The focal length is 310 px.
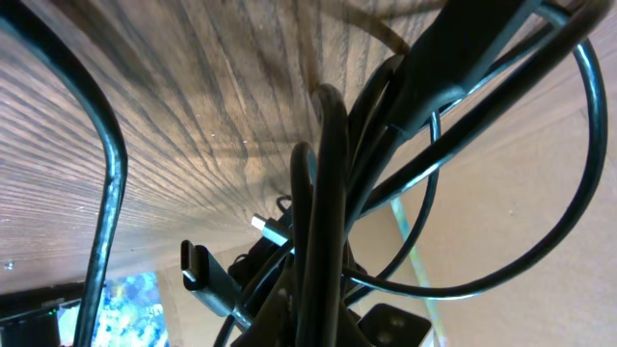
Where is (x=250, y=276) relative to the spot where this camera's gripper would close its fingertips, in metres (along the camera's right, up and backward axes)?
(-0.041, -0.039, -0.128)

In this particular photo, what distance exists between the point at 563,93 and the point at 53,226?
1.287ft

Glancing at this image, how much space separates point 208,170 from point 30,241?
12.5 centimetres

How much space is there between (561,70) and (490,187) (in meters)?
0.40

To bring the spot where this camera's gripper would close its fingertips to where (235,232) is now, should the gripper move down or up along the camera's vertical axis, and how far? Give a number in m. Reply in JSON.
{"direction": "down", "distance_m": 0.057}

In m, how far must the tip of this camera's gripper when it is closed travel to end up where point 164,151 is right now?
0.07

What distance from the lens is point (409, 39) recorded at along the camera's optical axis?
3.76 inches

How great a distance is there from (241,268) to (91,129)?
0.16 metres

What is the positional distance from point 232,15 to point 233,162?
0.10m

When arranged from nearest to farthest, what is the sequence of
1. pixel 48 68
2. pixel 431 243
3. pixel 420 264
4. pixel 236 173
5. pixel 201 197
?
pixel 48 68 < pixel 236 173 < pixel 201 197 < pixel 431 243 < pixel 420 264

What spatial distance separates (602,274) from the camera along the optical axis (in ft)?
1.36

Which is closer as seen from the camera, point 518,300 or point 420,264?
point 518,300

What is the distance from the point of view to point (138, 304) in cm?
101.2

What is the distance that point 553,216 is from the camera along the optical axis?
0.45 metres

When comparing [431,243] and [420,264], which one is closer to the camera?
[431,243]

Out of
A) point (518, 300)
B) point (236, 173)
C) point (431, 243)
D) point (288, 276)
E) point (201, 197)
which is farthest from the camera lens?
point (431, 243)

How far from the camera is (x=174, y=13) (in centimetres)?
6.0

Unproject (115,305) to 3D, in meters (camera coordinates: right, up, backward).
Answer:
(-0.634, -0.427, -1.012)

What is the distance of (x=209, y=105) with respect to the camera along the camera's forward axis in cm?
9.8

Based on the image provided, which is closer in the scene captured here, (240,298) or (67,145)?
(67,145)

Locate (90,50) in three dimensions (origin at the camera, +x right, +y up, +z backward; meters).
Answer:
(-0.044, 0.025, -0.063)

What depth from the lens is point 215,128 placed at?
115 millimetres

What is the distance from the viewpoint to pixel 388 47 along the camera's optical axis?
0.10 meters

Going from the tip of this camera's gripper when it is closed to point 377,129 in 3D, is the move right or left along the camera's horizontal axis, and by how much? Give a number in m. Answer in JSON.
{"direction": "right", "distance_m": 0.020}

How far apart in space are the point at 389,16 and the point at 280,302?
0.08m

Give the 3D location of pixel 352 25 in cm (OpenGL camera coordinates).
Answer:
(1.1, 3.9, -8.1)

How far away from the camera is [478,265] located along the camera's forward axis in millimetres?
665
